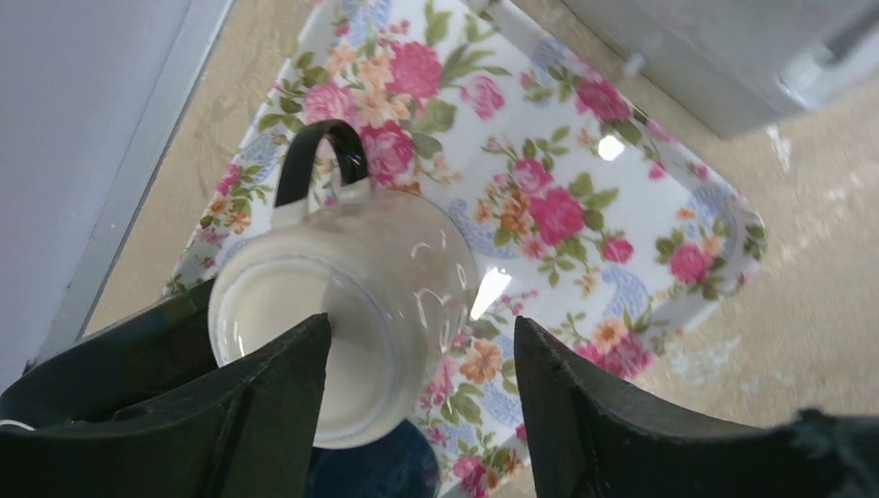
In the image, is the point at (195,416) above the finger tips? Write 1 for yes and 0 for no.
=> 0
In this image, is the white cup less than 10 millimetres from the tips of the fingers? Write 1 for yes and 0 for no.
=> 0
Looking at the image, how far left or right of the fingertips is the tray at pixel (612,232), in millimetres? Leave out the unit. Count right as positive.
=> 82
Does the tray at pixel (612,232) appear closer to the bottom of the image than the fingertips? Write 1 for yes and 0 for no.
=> 0
